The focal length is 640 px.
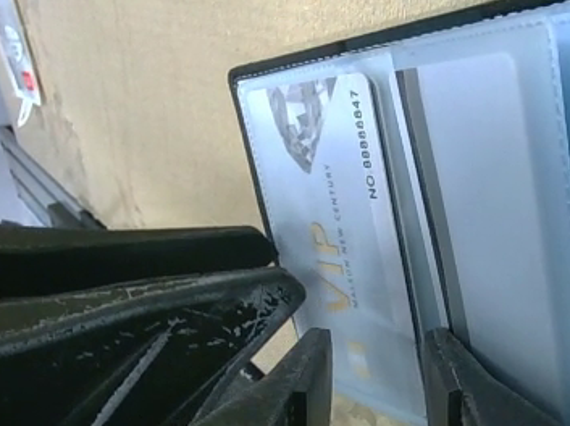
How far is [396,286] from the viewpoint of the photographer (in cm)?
14.6

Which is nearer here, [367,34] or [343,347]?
[367,34]

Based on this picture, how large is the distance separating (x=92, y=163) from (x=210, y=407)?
0.917ft

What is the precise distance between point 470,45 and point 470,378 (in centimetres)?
5.5

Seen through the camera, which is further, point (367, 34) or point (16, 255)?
point (16, 255)

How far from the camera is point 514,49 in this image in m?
0.093

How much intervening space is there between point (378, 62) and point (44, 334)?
90 millimetres

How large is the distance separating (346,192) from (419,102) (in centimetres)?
3.9

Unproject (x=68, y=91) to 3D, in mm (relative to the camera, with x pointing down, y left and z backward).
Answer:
(-72, 128, -412)

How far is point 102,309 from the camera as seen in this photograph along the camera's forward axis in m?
0.150

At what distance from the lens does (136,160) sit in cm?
33.7

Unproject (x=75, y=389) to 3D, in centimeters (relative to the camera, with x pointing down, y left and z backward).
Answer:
(4.2, 4.9, -15.3)

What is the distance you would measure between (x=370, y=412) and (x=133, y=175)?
0.202m

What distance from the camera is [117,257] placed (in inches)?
6.99

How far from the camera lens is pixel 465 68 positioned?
0.104m

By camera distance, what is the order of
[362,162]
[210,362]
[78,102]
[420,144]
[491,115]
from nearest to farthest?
[491,115]
[420,144]
[362,162]
[210,362]
[78,102]

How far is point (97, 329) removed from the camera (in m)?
0.150

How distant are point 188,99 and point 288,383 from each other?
0.549 ft

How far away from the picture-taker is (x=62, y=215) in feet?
1.710

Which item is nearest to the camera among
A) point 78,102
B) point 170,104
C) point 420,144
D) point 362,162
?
point 420,144

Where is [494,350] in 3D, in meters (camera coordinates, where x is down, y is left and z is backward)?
(0.026, -0.040, -0.116)

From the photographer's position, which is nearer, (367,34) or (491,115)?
(491,115)

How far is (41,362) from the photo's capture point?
0.147m
